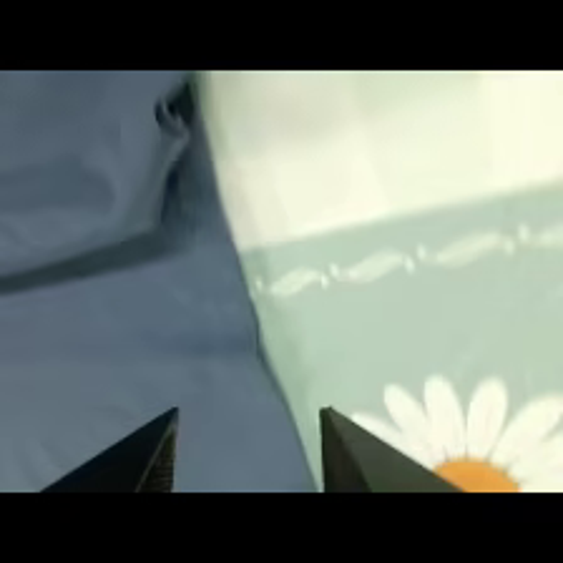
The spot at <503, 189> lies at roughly 20.7 cm from the camera.
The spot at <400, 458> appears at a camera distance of 15.1 cm.
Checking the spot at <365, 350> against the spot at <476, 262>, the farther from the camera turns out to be the spot at <365, 350>.
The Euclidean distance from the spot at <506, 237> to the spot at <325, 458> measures 10.6 cm.
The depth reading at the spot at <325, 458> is 19.0 cm.
